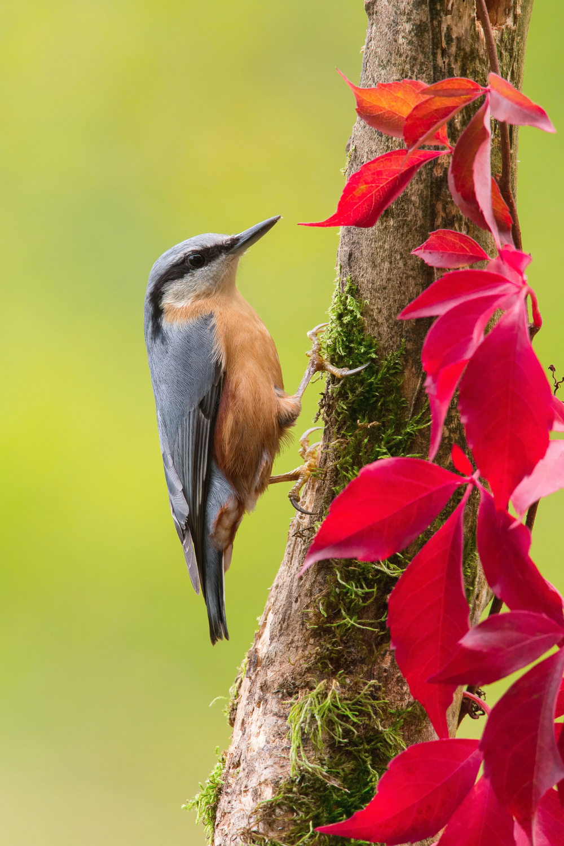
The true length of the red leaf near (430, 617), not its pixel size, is 3 inches.
